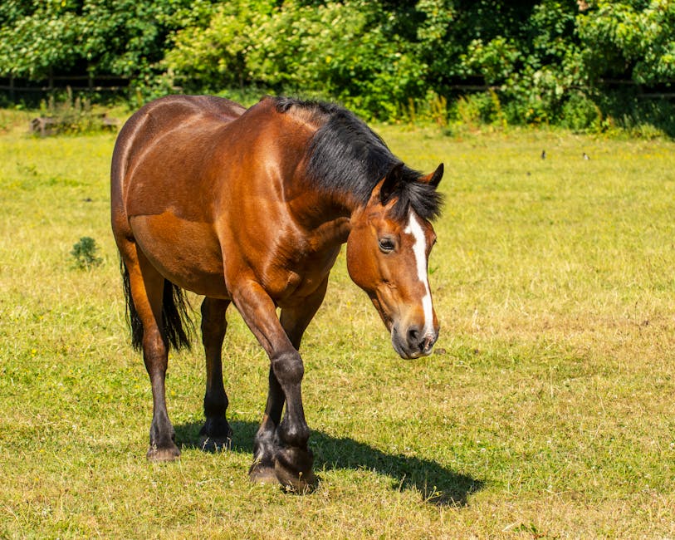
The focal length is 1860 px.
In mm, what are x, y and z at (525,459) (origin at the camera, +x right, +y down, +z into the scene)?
(1079, 1086, 10695)

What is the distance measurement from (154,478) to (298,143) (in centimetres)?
204

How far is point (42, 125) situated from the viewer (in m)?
47.6

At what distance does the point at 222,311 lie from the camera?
476 inches

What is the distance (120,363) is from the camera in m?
14.4

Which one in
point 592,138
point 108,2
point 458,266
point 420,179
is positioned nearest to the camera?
point 420,179

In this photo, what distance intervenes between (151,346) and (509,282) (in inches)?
273

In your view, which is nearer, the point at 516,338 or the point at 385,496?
the point at 385,496

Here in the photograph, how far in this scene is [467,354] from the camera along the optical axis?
14625mm

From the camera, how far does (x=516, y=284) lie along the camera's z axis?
1809cm

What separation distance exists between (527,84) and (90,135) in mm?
11456

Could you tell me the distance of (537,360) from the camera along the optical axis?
1436 centimetres

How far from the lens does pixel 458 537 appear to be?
337 inches

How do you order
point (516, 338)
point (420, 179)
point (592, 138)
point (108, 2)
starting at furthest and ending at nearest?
1. point (108, 2)
2. point (592, 138)
3. point (516, 338)
4. point (420, 179)

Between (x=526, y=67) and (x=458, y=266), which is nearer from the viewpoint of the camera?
(x=458, y=266)

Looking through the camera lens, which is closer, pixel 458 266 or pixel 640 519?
pixel 640 519

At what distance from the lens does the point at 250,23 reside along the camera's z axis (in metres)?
52.2

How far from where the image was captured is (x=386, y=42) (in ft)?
156

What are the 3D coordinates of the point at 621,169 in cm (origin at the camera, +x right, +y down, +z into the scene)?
(494, -174, 3237)

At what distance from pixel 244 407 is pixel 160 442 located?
1844 millimetres

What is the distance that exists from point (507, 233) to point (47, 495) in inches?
550

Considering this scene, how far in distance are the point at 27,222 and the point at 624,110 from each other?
20.3 metres

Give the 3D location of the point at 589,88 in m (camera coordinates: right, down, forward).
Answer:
(5.89, -4.25, 43.53)
